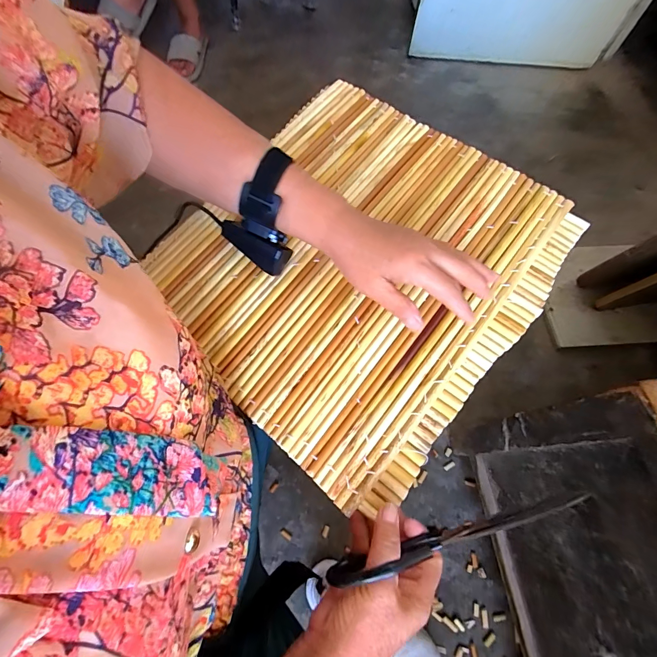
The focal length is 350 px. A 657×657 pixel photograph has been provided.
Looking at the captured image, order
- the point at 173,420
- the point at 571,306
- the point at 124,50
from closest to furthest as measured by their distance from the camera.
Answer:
the point at 173,420 < the point at 124,50 < the point at 571,306

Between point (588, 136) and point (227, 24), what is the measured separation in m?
1.416

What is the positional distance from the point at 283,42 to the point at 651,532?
186.0cm

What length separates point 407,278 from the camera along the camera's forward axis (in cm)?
29.4

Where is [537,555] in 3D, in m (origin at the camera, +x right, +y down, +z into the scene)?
(0.317, 0.346, 0.536)

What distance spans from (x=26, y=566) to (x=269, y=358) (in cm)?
23.9

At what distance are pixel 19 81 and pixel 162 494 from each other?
22.9 cm

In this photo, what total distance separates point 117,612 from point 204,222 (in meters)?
0.355

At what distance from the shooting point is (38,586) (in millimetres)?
130

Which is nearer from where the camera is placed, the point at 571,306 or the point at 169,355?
the point at 169,355

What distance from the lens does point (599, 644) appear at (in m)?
0.423

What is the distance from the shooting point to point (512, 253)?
1.250 feet

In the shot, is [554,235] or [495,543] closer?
[554,235]

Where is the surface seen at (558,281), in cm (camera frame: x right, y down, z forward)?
(63.9, -13.2, 98.0)

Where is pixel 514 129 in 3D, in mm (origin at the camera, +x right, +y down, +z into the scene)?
(701, -750, 1327)

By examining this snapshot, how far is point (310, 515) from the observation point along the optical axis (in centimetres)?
70.3

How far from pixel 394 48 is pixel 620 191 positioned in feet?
3.337

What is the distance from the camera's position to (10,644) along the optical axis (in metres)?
0.117

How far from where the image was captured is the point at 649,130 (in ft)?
4.526

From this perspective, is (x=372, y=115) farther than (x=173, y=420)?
Yes

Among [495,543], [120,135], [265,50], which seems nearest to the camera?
[120,135]

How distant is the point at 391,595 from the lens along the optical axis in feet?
0.821

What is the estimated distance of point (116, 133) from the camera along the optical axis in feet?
0.887
